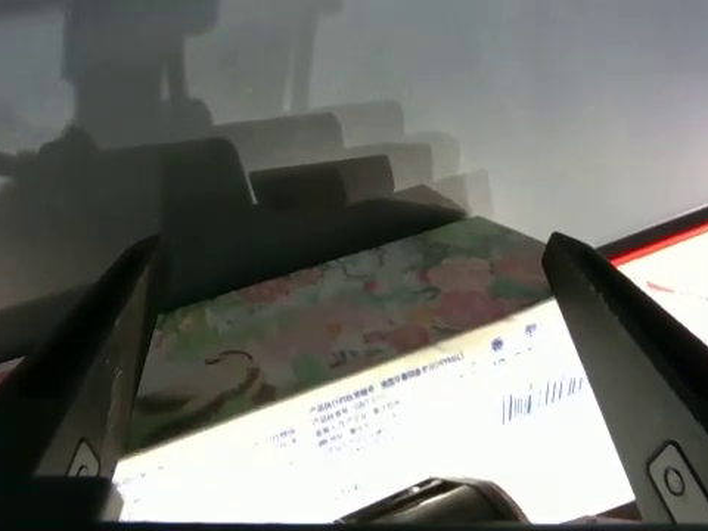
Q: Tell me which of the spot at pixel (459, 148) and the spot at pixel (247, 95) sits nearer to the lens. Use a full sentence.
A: Comparing the spot at pixel (459, 148) and the spot at pixel (247, 95), the smaller distance from the camera belongs to the spot at pixel (247, 95).
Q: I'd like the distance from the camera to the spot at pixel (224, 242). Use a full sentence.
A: Relative to the camera, the spot at pixel (224, 242) sits at a depth of 6.1 inches.
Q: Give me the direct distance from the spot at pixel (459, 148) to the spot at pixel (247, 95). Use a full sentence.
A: The actual distance between the spot at pixel (459, 148) and the spot at pixel (247, 95) is close to 3.0 inches.
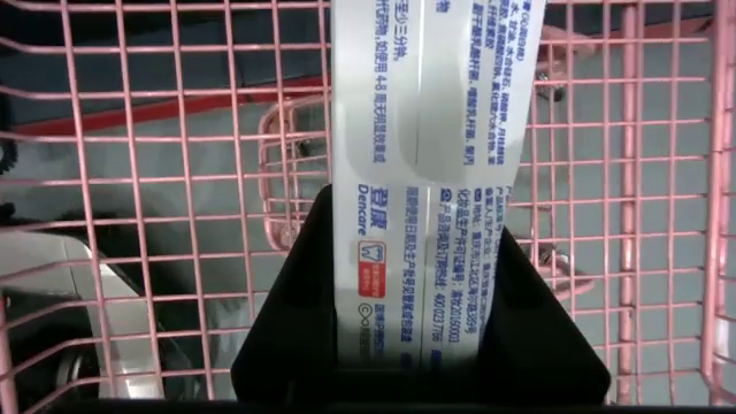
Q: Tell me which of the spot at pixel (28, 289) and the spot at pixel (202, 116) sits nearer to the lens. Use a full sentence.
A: Comparing the spot at pixel (28, 289) and the spot at pixel (202, 116), the smaller distance from the camera belongs to the spot at pixel (28, 289).
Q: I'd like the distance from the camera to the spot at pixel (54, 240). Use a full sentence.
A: Relative to the camera, the spot at pixel (54, 240) sits at a depth of 23.4 inches.
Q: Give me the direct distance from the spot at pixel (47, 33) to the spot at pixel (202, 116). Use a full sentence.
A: The actual distance between the spot at pixel (47, 33) and the spot at pixel (202, 116) is close to 11.2 inches.
